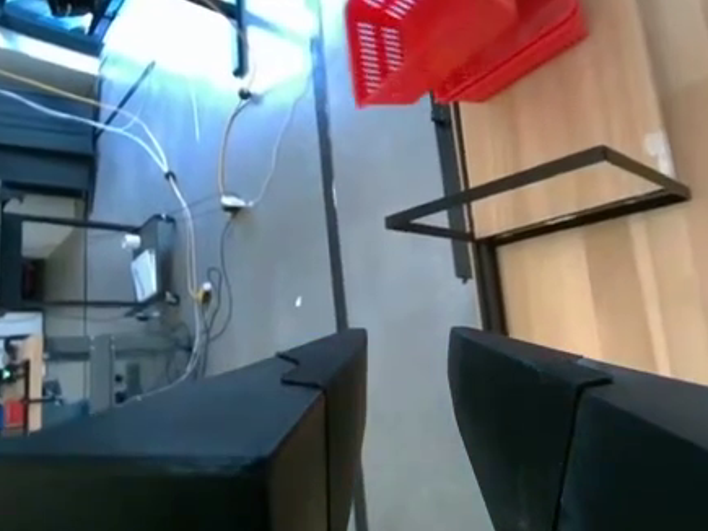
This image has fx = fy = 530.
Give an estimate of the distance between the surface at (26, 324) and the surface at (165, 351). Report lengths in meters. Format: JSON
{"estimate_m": 0.99}
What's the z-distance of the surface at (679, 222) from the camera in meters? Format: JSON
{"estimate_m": 0.47}
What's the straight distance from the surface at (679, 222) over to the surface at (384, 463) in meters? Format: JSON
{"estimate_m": 1.51}
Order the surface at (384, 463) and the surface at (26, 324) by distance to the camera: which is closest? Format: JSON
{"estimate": "surface at (384, 463)"}
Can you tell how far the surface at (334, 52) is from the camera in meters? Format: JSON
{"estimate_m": 2.23}
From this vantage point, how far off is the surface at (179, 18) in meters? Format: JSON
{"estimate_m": 3.46}
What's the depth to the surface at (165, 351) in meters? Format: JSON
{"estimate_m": 2.97}
